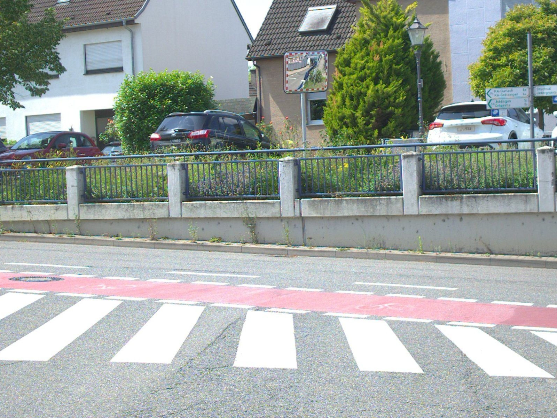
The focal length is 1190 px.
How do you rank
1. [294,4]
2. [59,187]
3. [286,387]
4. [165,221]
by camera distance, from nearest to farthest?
1. [286,387]
2. [165,221]
3. [59,187]
4. [294,4]

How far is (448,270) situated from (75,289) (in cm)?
748

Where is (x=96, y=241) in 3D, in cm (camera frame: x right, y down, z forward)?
(-386, 69, 2535)

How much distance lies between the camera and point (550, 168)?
71.5 ft

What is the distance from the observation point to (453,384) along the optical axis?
8927 millimetres

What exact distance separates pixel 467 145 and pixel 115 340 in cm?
1329

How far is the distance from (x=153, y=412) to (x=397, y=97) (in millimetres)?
31767

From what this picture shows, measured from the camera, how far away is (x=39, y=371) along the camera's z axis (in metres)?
9.16

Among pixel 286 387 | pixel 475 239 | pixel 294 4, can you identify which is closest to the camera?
pixel 286 387

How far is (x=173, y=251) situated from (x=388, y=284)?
23.4ft

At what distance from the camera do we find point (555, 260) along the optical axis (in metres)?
21.6

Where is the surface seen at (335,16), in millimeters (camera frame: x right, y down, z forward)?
(2223, -7460, 46502)

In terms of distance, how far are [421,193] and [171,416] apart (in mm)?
15696

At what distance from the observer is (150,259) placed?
21104mm

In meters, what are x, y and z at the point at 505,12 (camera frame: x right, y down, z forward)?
(8.04, -6.92, 42.37)

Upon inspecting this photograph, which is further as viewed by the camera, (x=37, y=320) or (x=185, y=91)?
(x=185, y=91)

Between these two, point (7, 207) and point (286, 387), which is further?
point (7, 207)

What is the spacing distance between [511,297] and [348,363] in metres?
6.60

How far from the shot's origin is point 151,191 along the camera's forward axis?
2577 cm

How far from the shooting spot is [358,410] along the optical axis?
7.82 metres

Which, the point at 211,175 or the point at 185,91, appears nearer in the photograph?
the point at 211,175

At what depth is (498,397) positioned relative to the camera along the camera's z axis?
27.7 feet

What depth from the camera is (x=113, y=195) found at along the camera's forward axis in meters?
25.9
